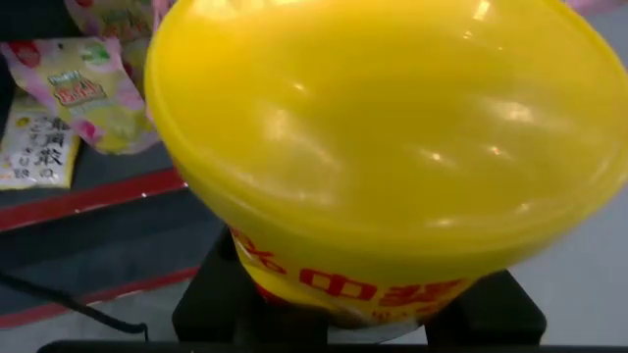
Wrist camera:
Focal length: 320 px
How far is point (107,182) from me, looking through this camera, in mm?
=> ~574 millimetres
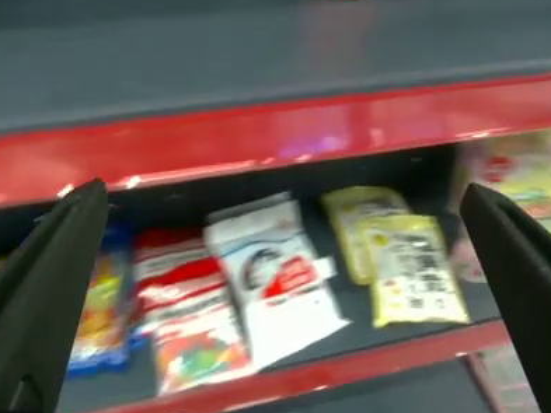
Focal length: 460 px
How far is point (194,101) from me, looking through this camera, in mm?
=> ~293 millimetres
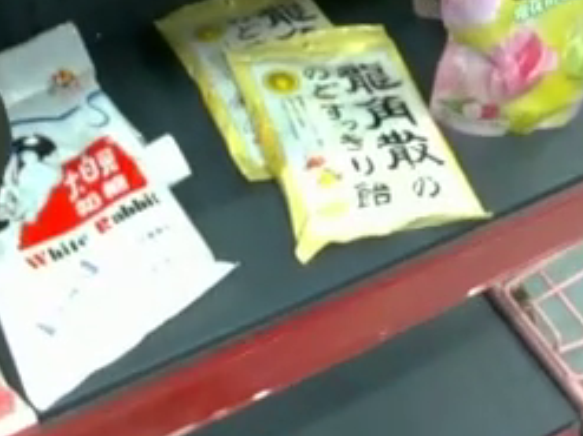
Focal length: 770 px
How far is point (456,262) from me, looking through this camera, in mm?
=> ~527 millimetres
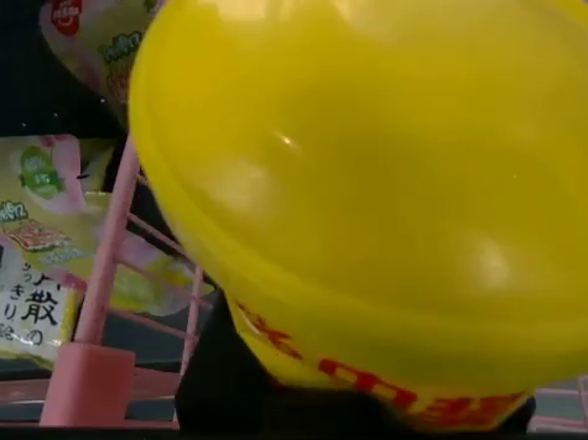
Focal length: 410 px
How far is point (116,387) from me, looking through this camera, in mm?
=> ~152 millimetres
